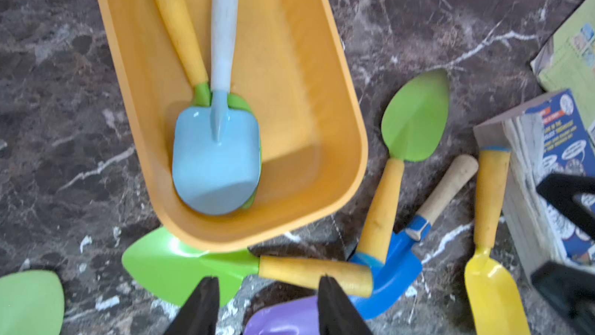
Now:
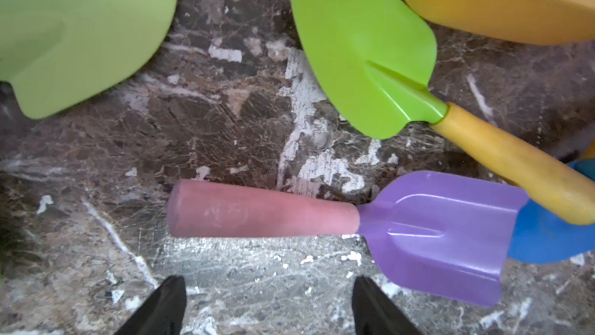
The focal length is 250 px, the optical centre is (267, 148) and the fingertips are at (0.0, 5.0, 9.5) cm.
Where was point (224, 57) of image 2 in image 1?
[107, 305]
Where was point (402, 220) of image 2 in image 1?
out of view
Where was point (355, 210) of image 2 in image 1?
out of view
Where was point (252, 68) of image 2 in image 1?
[128, 302]
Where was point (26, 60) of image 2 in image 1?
out of view
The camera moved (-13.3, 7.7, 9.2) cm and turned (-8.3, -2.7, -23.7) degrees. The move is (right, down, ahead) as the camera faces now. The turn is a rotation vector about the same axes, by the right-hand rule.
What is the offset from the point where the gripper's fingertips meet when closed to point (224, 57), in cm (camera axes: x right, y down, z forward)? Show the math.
Match in image 1: (107, 305)
Lens distortion: small, but non-square pixels can throw off triangulation
Estimated depth ≈ 13.7 cm
Right of the camera ≈ -2.4 cm
Down from the camera ≈ -4.7 cm
Offset = (right, down, depth) - fingertips = (-2.4, -4.7, 13.7) - (0.0, 5.0, 9.5) = (-2.4, -9.7, 4.2) cm
Between the fingers? no
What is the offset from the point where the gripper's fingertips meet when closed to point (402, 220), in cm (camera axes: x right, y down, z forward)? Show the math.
Match in image 1: out of view, so can't triangulate
Estimated depth ≈ 15.6 cm
Right of the camera ≈ 8.4 cm
Down from the camera ≈ 4.2 cm
Offset = (right, down, depth) - fingertips = (8.4, 4.2, 15.6) - (0.0, 5.0, 9.5) = (8.4, -0.8, 6.1) cm
Between the fingers? no
